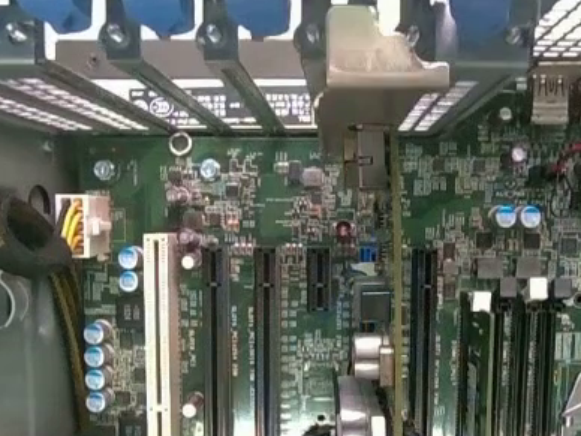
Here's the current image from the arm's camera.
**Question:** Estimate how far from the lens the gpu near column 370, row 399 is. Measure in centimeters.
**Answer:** 14.2 cm

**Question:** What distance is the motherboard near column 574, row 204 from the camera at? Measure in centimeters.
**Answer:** 22.2 cm

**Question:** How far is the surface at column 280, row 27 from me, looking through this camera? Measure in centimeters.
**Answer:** 11.9 cm

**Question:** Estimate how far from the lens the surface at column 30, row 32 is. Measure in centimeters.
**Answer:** 12.9 cm

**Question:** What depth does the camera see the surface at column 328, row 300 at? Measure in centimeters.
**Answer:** 22.4 cm

